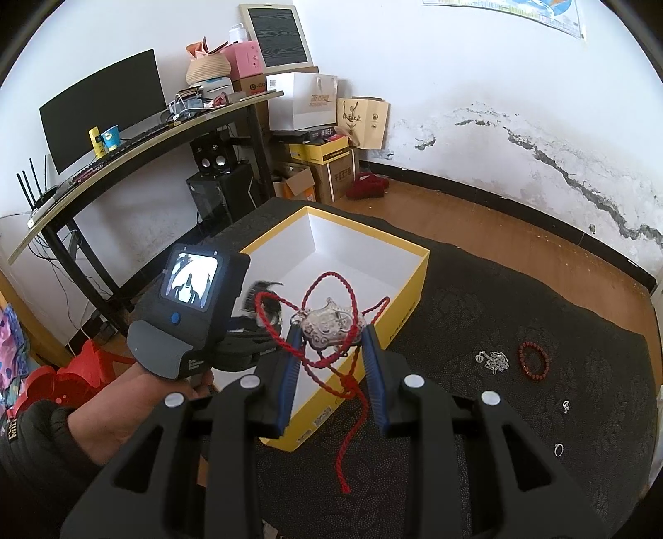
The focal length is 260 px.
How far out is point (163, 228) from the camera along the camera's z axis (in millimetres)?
1211

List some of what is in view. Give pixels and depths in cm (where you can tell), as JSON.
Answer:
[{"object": "red bead bracelet", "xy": [534, 360]}, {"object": "dark patterned mat", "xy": [504, 388], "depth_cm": 27.5}, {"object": "silver pendant", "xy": [331, 326], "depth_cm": 11.9}, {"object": "monitor", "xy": [103, 111]}, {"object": "silver chain", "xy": [492, 360]}]

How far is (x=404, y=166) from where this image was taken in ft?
5.22

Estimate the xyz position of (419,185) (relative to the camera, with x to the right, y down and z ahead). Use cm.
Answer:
(59.4, -59.2, 160.4)

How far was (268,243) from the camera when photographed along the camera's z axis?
420mm

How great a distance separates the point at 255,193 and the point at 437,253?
1.01m

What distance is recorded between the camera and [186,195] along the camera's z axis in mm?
1245

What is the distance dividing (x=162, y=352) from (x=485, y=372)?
1.273 feet

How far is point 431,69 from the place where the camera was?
1020 millimetres

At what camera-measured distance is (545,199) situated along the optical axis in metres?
1.07

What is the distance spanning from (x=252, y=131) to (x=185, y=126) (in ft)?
1.08

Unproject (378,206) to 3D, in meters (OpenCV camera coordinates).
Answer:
(0.269, -0.395, 1.480)

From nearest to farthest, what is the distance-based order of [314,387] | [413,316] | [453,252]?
[314,387]
[413,316]
[453,252]

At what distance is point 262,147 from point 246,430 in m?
1.10

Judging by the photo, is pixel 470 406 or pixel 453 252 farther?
pixel 453 252

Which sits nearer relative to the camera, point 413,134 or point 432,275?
point 432,275

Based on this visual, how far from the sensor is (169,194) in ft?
3.80

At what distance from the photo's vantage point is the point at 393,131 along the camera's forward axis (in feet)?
4.78
